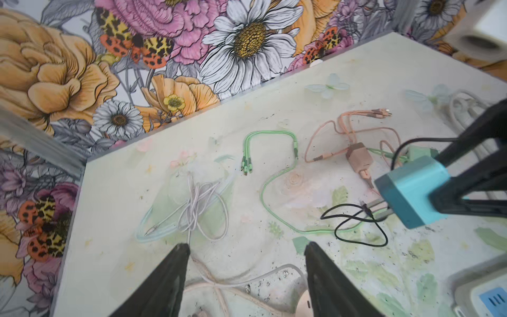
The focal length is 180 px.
The lateral and vertical move bringing the gripper in line with the plug is thirteen centimetres right and zero centimetres up.
